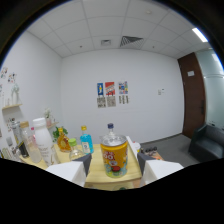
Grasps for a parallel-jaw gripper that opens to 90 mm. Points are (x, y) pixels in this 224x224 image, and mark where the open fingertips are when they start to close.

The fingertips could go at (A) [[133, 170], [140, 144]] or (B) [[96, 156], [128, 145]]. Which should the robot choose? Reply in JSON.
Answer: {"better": "B", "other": "misses"}

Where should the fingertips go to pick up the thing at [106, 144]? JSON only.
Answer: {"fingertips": [[96, 152], [132, 148]]}

